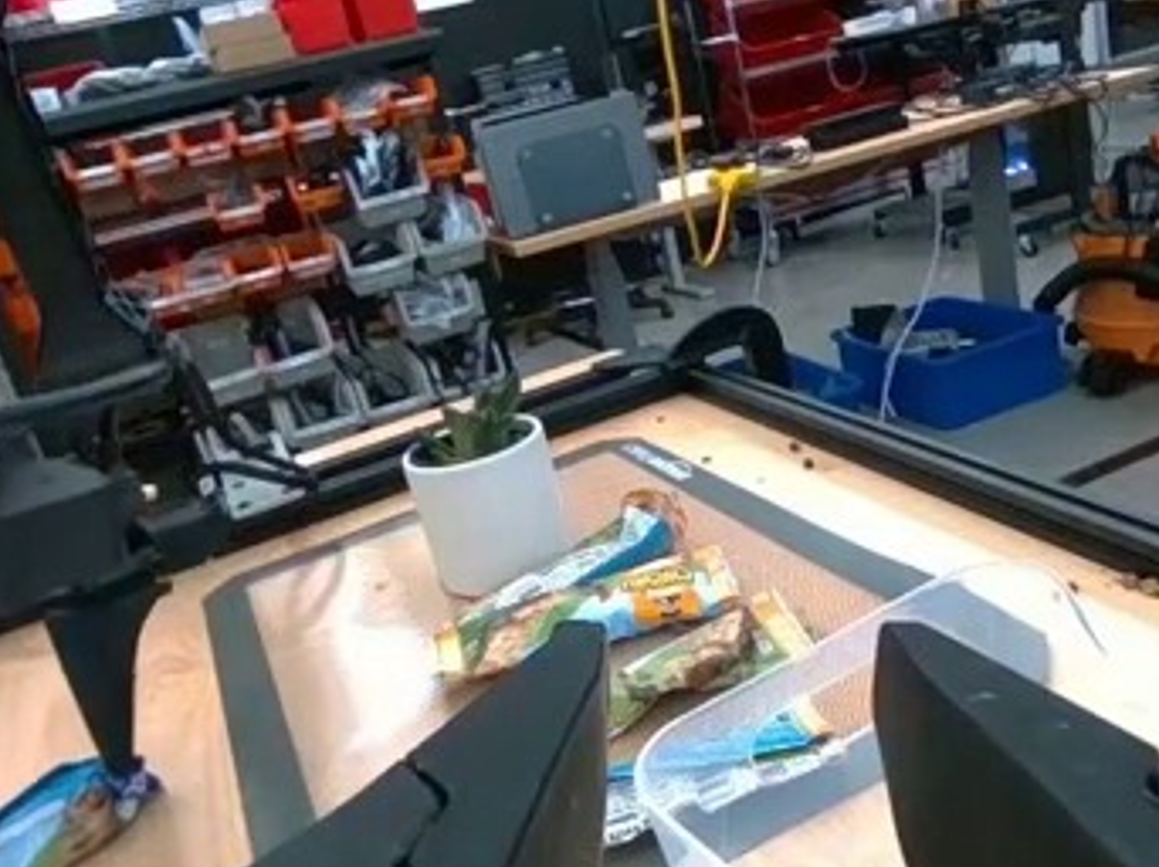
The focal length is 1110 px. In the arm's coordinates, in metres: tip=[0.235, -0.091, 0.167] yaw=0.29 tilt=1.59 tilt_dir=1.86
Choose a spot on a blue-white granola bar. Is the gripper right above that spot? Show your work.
Blue-white granola bar: pixel (52, 828)
Where the gripper would land: below the picture
Error right in the picture ≈ -0.270 m
Error up in the picture ≈ 0.243 m
Picture right, in the arm's axes = (cos(yaw), sin(yaw)) = (cos(0.29), sin(0.29)) = (0.958, 0.286)
Picture up, in the arm's axes = (-sin(yaw), cos(yaw)) = (-0.286, 0.958)
Move = error right · picture right + error up · picture up = -0.270 · (0.958, 0.286) + 0.243 · (-0.286, 0.958) = (-0.328, 0.156) m
Target = tip + move = (0.235, -0.091) + (-0.328, 0.156) = (-0.093, 0.065) m
Length of the move = √((-0.328)² + 0.156²) = 0.363 m
Lined up (within 0.02 m)? 0.363 ≥ 0.02, so no
